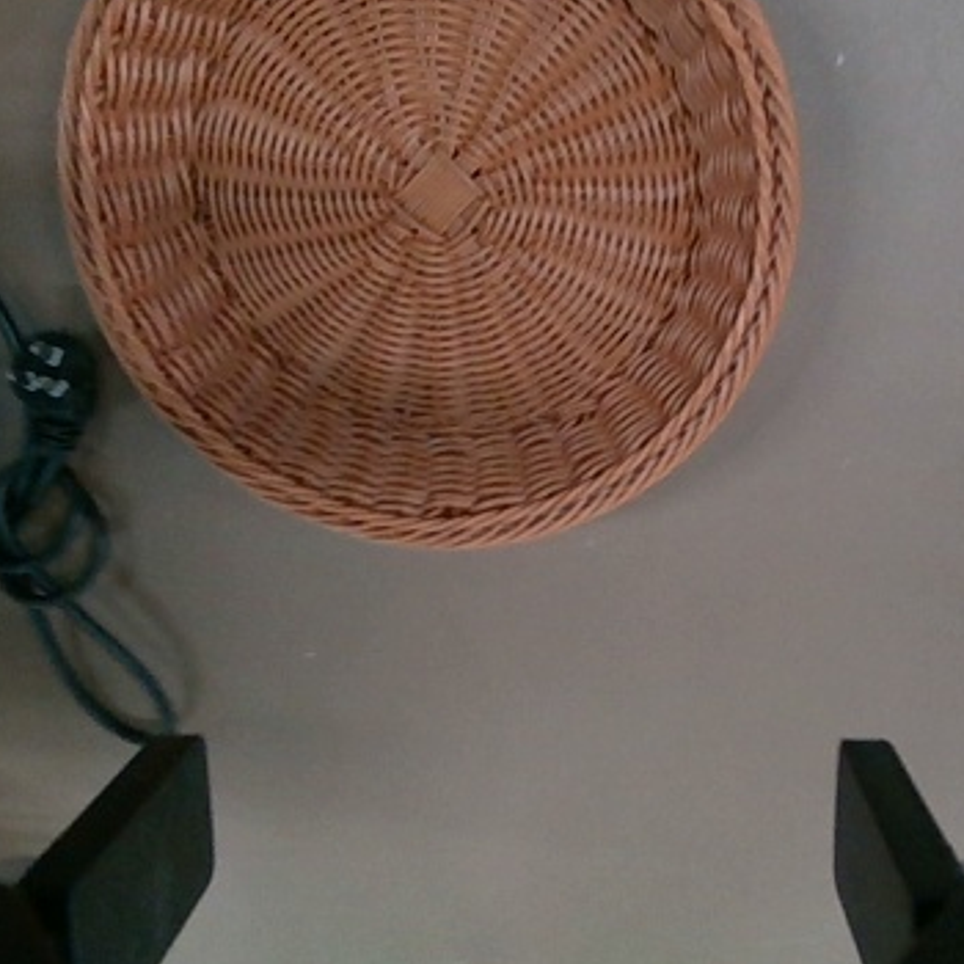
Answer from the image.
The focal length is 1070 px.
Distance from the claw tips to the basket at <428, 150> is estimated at 34 centimetres.
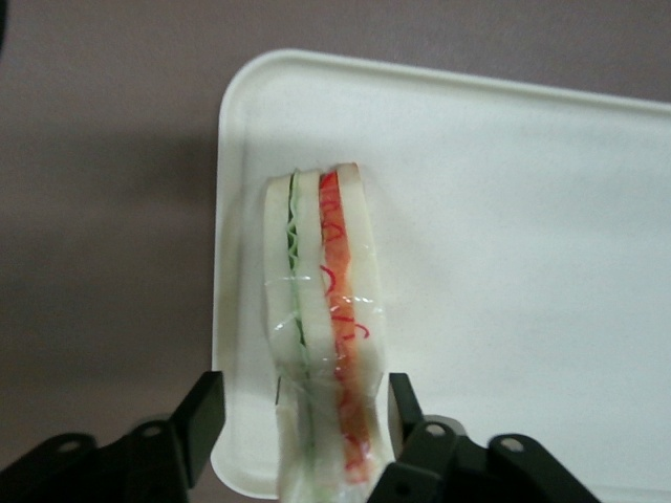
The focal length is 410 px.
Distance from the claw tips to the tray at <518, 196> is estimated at 15 centimetres.
